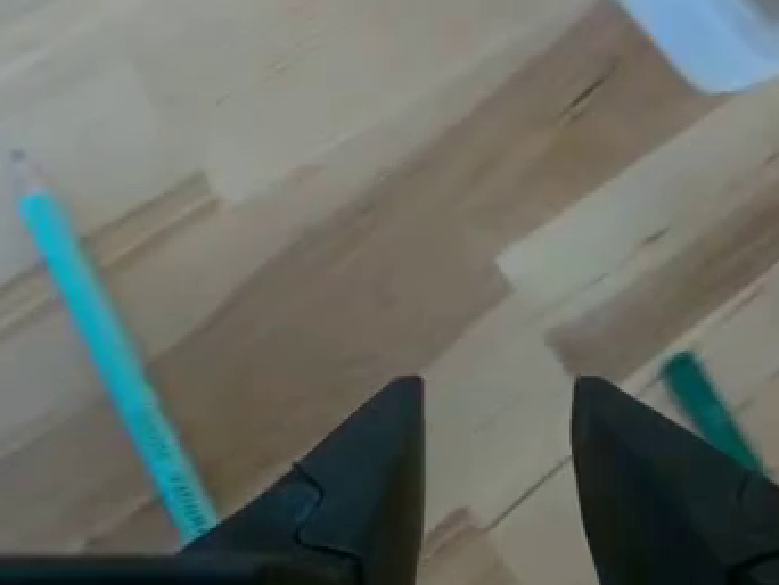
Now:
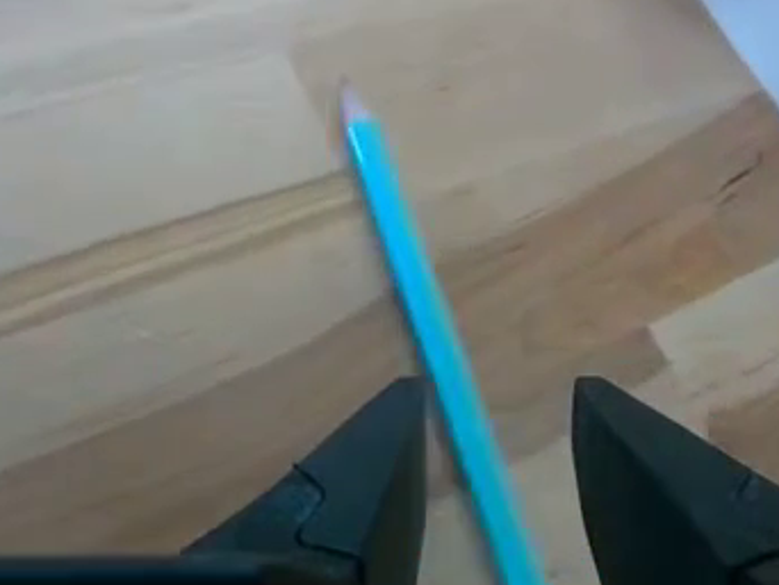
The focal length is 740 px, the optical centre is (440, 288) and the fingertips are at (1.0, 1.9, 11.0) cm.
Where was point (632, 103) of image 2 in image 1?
[474, 39]
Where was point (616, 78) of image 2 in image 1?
[455, 14]
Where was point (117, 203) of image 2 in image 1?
[13, 246]
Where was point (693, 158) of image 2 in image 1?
[543, 78]
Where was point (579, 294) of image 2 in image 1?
[431, 241]
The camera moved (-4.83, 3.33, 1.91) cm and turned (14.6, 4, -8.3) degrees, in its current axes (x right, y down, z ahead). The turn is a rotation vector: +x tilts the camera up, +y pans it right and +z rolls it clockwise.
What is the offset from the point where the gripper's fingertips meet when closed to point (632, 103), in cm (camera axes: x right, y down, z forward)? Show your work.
Match in image 1: (474, 39)
Lens distortion: small
Corrected for the turn = (474, 39) rotated by (-14.6, -4, 8.3) degrees = (442, 239)
Disparity in x = 442 - 632 = -190 px
Pixels from centre = 442 - 440 = 2 px
Depth = (focal length × move right - pixels from centre × move ahead) / disparity = (740 × (-4.83) - 2 × 1.91) / (-190) = (-3574.2 - 3.82) / (-190) = -3578.02 / (-190) = 18.8 cm
Right of the camera = (x - centre x) × depth / focal length = (632 - 440) × 18.8 / 740 = 4.9 cm
Down from the camera = (y - centre y) × depth / focal length = (103 - 288) × 18.8 / 740 = -4.7 cm
Offset = (right, down, depth) - fingertips = (4.9, -4.7, 18.8) - (1.0, 1.9, 11.0) = (3.9, -6.6, 7.8) cm
Between the fingers? no
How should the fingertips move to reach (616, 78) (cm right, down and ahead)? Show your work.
Match in image 1: (455, 14)
Lens distortion: small
Corrected for the turn = (455, 14) rotated by (-14.6, -4, 8.3) degrees = (428, 214)
Disparity in x = 428 - 616 = -188 px
Pixels from centre = 428 - 440 = -12 px
Depth = (focal length × move right - pixels from centre × move ahead) / disparity = (740 × (-4.83) - (-12) × 1.91) / (-188) = (-3574.2 - (-22.92)) / (-188) = -3551.28 / (-188) = 18.9 cm
Right of the camera = (x - centre x) × depth / focal length = (616 - 440) × 18.9 / 740 = 4.5 cm
Down from the camera = (y - centre y) × depth / focal length = (78 - 288) × 18.9 / 740 = -5.4 cm
Offset = (right, down, depth) - fingertips = (4.5, -5.4, 18.9) - (1.0, 1.9, 11.0) = (3.5, -7.3, 7.9) cm
Between the fingers? no
